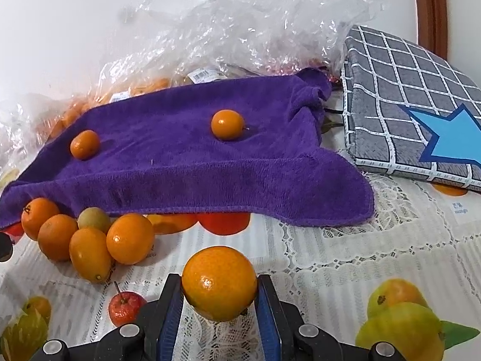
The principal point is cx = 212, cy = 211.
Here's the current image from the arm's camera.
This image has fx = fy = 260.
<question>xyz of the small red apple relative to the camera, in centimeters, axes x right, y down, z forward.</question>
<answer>(-5.1, 4.9, 13.0)</answer>
